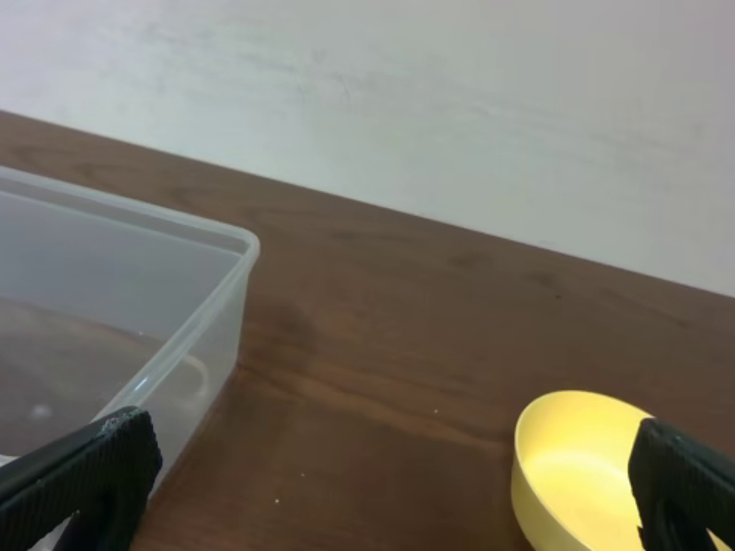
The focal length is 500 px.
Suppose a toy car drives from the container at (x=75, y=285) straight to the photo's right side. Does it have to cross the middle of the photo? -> yes
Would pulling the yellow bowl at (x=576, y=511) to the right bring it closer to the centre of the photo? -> no
